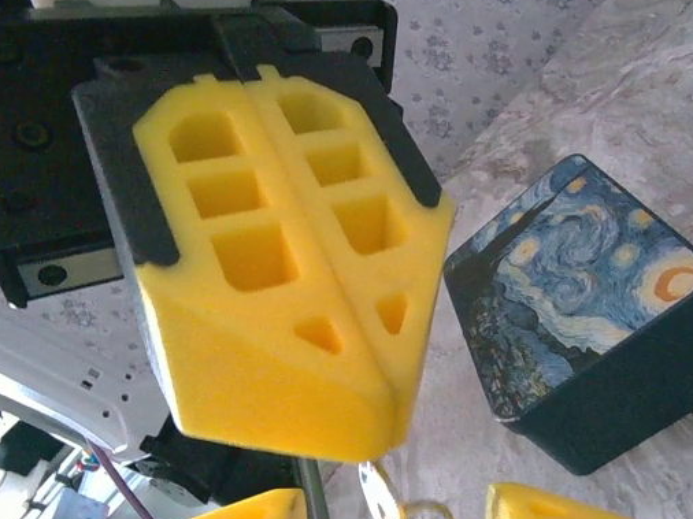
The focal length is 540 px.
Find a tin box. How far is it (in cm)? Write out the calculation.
Location: (595, 308)
Opposite edges: (478, 376), (692, 246)
Size in pixels = sqrt((692 - 478)^2 + (376 - 246)^2) = 250 px
Real size ≈ 12.8 cm
Distance from the camera = focal length * real size / size in pixels = 540 * 12.8 / 250 = 27.6 cm
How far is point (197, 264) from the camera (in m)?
0.07
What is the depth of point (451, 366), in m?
0.46
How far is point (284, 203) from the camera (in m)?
0.08
